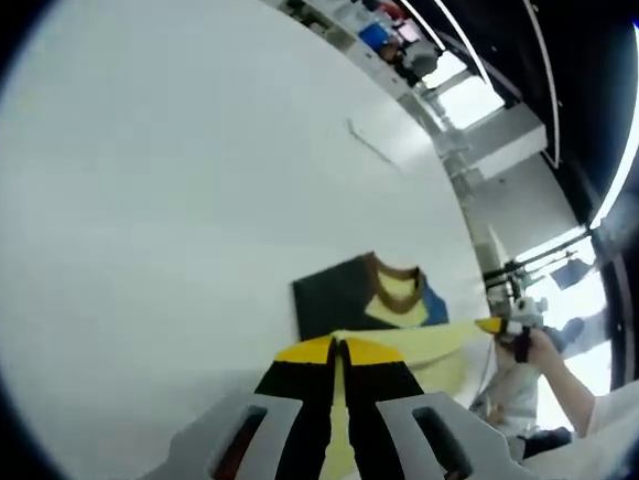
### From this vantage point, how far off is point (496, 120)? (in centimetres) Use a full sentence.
The distance between the lens and point (496, 120) is 308.8 centimetres.

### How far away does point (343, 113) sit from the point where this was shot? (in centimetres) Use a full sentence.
The distance from the camera to point (343, 113) is 42.7 centimetres.

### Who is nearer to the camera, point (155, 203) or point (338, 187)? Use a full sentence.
The nearer to the camera, of point (155, 203) and point (338, 187), is point (155, 203).

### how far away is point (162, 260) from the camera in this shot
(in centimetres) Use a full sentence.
The distance between the lens and point (162, 260) is 13.5 centimetres.

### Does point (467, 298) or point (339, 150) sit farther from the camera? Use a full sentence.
Of point (467, 298) and point (339, 150), the one with the larger depth is point (467, 298).

